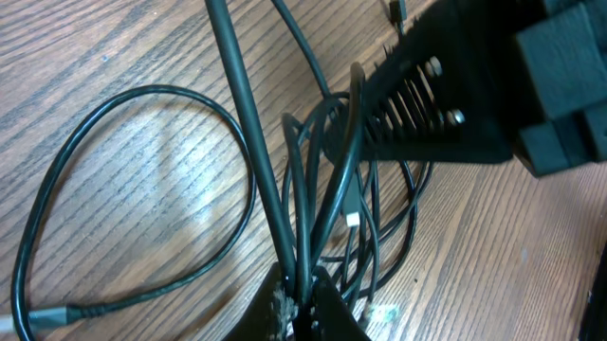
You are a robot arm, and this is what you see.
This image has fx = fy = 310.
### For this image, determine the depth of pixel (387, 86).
136 millimetres

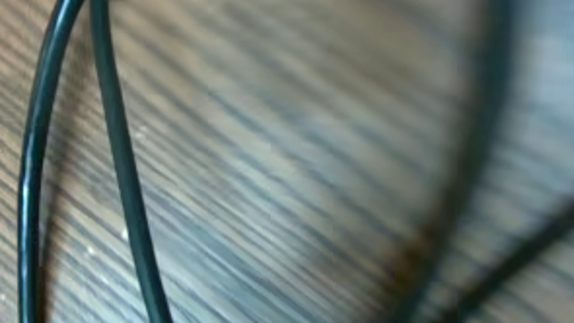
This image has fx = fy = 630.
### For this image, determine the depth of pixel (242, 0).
127 millimetres

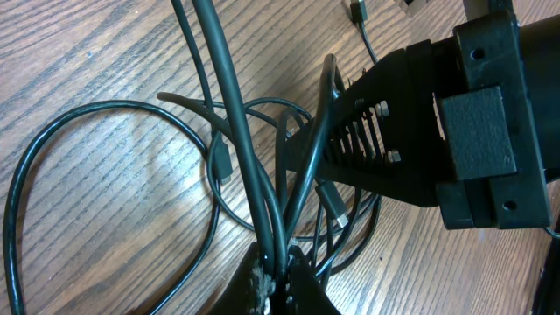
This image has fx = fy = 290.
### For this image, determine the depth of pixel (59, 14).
178 millimetres

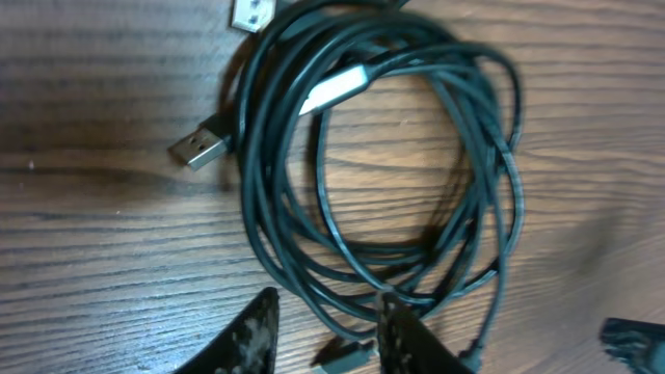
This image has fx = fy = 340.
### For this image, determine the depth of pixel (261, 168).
115 millimetres

